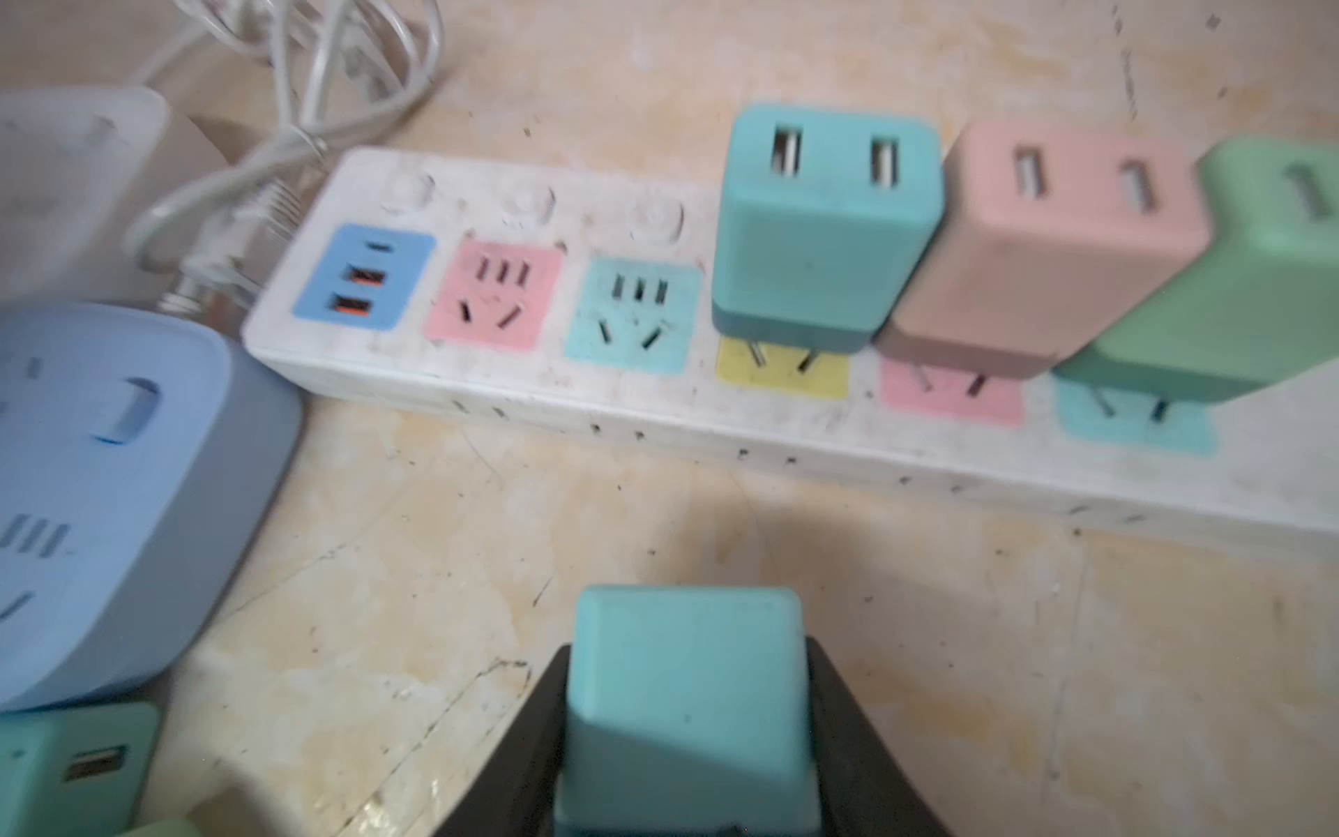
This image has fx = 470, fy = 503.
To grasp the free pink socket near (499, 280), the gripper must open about 3 cm.
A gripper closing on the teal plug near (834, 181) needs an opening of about 4 cm.
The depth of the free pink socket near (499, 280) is 14 cm.
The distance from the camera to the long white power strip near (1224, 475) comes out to 11 cm.
